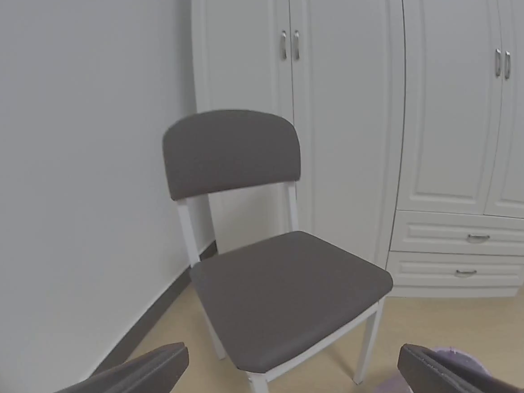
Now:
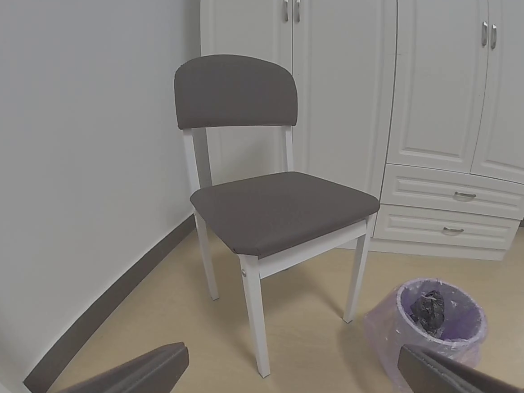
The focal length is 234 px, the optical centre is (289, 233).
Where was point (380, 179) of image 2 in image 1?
[390, 227]
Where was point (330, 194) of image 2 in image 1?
[339, 270]
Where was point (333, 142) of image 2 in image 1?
[340, 190]
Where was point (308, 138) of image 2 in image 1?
[313, 187]
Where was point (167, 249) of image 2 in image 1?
[171, 298]
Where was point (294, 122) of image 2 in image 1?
[297, 177]
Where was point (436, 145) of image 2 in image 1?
[448, 188]
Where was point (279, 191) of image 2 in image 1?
[283, 268]
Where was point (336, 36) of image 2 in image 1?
[340, 74]
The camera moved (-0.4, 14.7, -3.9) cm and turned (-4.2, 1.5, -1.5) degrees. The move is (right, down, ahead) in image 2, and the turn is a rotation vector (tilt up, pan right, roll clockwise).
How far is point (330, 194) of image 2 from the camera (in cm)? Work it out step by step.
Match in image 1: (339, 270)
Lens distortion: small
With the camera's turn undone = (339, 270) rotated by (4.2, -1.5, 1.5) degrees = (331, 254)
Disparity in y = 254 - 194 = 60 px
Pixels from centre = 254 - 233 = 21 px
Depth = (focal length * move down - pixels from centre * move ahead) / disparity = (234 * 14.7 - 21 * (-3.9)) / 60 = (3439.8 - (-81.9)) / 60 = 3521.7 / 60 = 58.7 cm
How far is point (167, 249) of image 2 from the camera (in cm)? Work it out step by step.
Match in image 1: (171, 298)
Lens distortion: too large to triangulate
Depth by eye: about 110.1 cm
